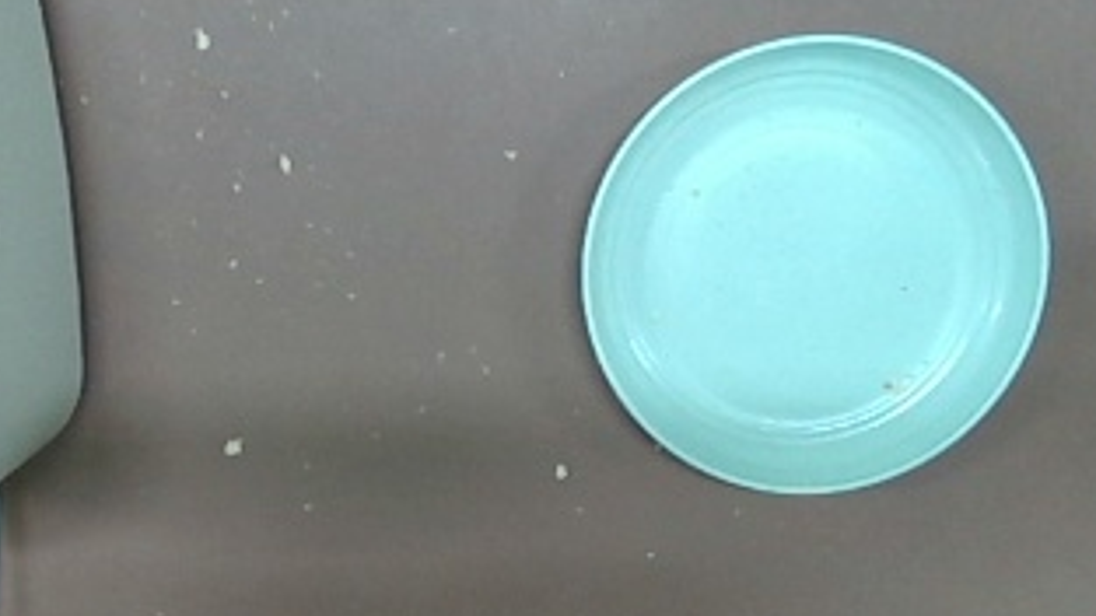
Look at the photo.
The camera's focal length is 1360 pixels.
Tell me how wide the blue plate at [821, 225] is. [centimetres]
Probably around 19.8 centimetres.
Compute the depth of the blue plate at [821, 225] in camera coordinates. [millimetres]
Somewhere near 594 millimetres.
